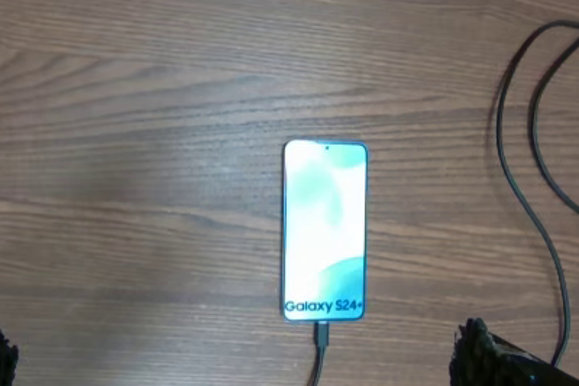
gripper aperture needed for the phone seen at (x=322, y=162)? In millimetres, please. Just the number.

75

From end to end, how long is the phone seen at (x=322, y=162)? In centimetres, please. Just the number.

16

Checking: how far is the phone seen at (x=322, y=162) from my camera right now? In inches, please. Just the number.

16

